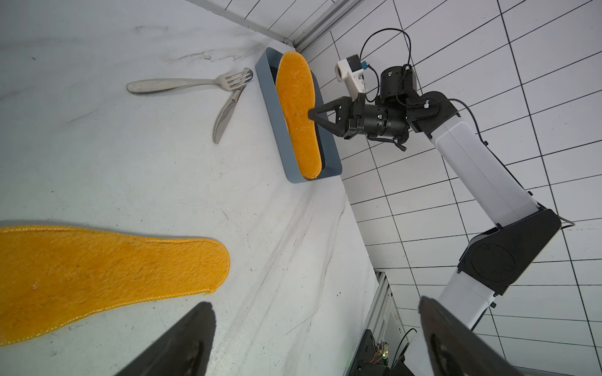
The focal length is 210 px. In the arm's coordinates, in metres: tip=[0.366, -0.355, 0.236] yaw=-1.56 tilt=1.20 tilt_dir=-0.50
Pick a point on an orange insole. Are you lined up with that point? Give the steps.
Orange insole: pixel (72, 272)
Spot straight below the gripper: (142, 307)
Error right in the image ≈ -0.061 m
Error up in the image ≈ 0.025 m
Image right, in the arm's axes = (cos(yaw), sin(yaw)) = (cos(-1.56), sin(-1.56)) = (0.011, -1.000)
Image up, in the arm's axes = (-sin(yaw), cos(yaw)) = (1.000, 0.011)
Move = error right × image right + error up × image up = -0.061 × (0.011, -1.000) + 0.025 × (1.000, 0.011) = (0.024, 0.061) m
New position = tip + move = (0.366, -0.355) + (0.024, 0.061) = (0.390, -0.294) m
Length of the move = √(0.024² + 0.061²) = 0.066 m
Lined up (within 0.02 m)? 0.066 ≥ 0.02, so no
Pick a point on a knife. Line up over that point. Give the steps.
Knife: pixel (224, 116)
Spot straight below the gripper: (142, 307)
Error right in the image ≈ 0.031 m
Error up in the image ≈ 0.262 m
Image right, in the arm's axes = (cos(yaw), sin(yaw)) = (cos(-1.56), sin(-1.56)) = (0.011, -1.000)
Image up, in the arm's axes = (-sin(yaw), cos(yaw)) = (1.000, 0.011)
Move = error right × image right + error up × image up = 0.031 × (0.011, -1.000) + 0.262 × (1.000, 0.011) = (0.262, -0.028) m
New position = tip + move = (0.366, -0.355) + (0.262, -0.028) = (0.628, -0.383) m
Length of the move = √(0.262² + (-0.028)²) = 0.263 m
Already lined up (within 0.02 m)? 0.263 ≥ 0.02, so no
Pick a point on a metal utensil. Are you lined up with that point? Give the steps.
Metal utensil: pixel (235, 81)
Spot straight below the gripper: (142, 307)
Error right in the image ≈ 0.032 m
Error up in the image ≈ 0.339 m
Image right, in the arm's axes = (cos(yaw), sin(yaw)) = (cos(-1.56), sin(-1.56)) = (0.011, -1.000)
Image up, in the arm's axes = (-sin(yaw), cos(yaw)) = (1.000, 0.011)
Move = error right × image right + error up × image up = 0.032 × (0.011, -1.000) + 0.339 × (1.000, 0.011) = (0.339, -0.028) m
New position = tip + move = (0.366, -0.355) + (0.339, -0.028) = (0.705, -0.383) m
Length of the move = √(0.339² + (-0.028)²) = 0.340 m
Lined up (within 0.02 m)? 0.340 ≥ 0.02, so no
